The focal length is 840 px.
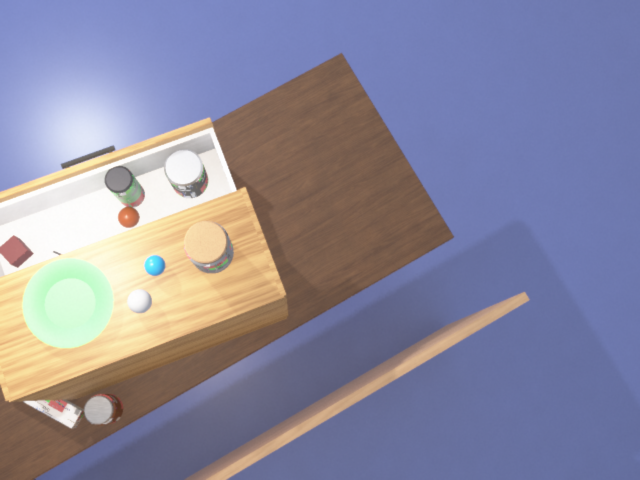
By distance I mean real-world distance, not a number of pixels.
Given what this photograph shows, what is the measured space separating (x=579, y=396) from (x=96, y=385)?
5.129 feet

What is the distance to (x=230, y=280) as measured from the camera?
4.973 feet

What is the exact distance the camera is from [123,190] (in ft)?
5.093

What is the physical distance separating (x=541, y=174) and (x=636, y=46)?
0.570 metres

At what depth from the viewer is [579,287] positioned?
2.703 metres

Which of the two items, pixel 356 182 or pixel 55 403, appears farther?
pixel 356 182

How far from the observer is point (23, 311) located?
1479mm

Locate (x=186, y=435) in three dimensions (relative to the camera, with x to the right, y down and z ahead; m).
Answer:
(-0.412, 0.603, 2.586)

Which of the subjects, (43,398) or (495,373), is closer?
(43,398)

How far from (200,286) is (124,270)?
0.461 ft

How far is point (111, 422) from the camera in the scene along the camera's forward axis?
185.8 centimetres

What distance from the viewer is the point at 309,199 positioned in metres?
2.013

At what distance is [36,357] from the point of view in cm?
148.2

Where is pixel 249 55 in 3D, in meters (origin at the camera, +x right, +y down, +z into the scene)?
(-0.236, -0.619, 2.810)

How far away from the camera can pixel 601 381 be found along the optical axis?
265.2 centimetres

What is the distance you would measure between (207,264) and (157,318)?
6.38 inches

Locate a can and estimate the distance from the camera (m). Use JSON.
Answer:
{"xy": [186, 173], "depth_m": 1.585}

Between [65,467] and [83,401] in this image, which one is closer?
[83,401]
